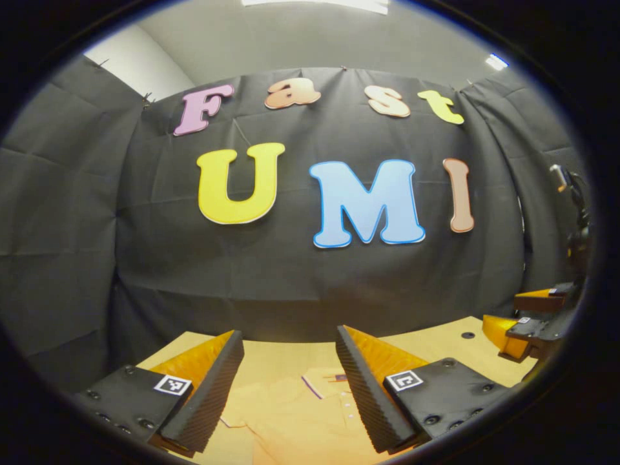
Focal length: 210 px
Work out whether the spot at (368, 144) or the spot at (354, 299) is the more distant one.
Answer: spot at (368, 144)
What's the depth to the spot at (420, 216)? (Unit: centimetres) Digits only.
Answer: 64.9
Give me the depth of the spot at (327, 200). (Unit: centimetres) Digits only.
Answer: 67.5
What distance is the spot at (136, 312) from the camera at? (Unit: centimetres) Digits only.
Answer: 60.6
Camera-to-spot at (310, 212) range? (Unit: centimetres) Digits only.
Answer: 66.7
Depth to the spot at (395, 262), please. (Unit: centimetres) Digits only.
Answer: 63.3
